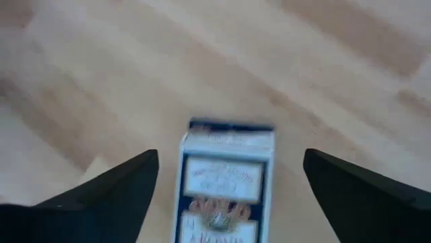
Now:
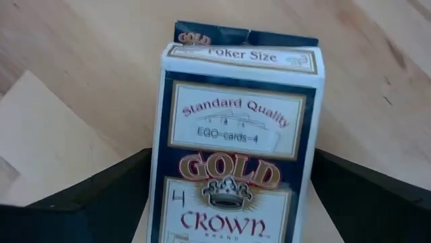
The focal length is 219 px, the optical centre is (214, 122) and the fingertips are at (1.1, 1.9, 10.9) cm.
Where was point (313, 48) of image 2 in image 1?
[269, 132]
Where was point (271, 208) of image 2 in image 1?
[246, 232]
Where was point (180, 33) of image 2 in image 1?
[192, 125]
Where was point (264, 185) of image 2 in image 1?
[241, 218]
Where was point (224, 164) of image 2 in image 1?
[216, 204]
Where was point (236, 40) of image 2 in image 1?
[225, 127]
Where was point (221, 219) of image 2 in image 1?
[215, 238]
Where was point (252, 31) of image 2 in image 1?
[233, 125]
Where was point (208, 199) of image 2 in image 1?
[208, 226]
